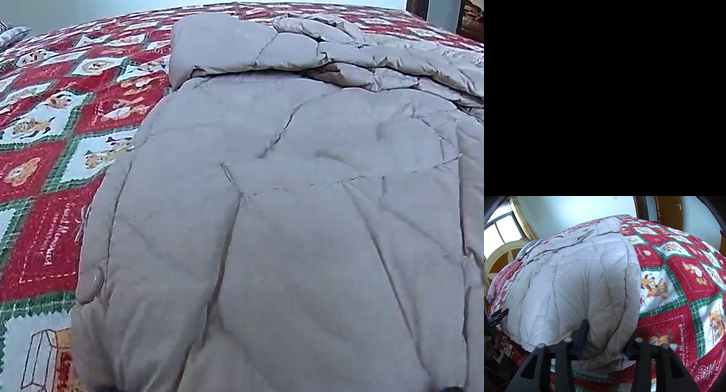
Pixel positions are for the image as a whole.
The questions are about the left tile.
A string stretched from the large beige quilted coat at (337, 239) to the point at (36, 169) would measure 9 inches.
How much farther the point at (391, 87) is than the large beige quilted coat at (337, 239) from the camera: 5 inches.
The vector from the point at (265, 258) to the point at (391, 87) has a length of 8 inches.
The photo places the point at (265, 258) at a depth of 5 inches.
